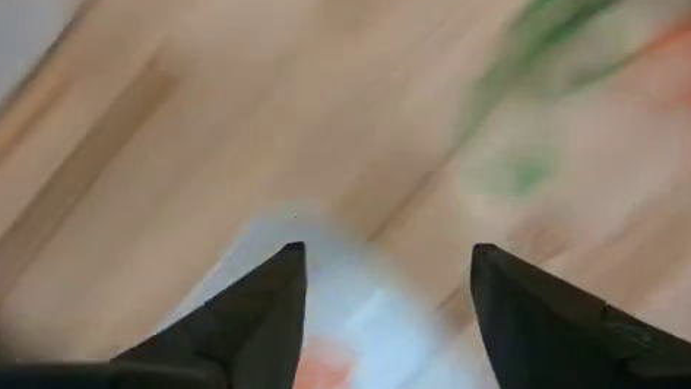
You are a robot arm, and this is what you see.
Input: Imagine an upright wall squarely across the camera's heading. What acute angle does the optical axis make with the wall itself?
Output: 5°.
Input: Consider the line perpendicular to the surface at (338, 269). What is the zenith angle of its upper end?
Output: 1°.
